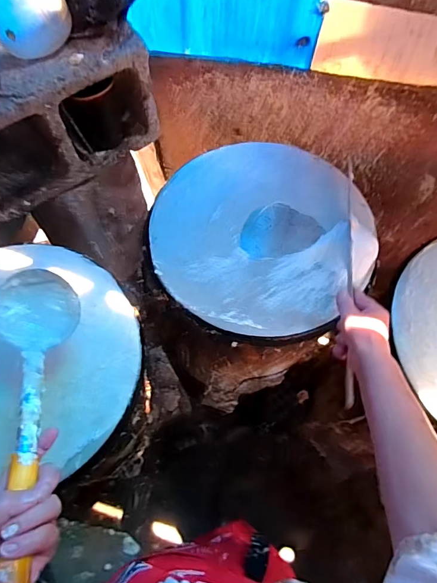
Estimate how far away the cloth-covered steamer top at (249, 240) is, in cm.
66.0
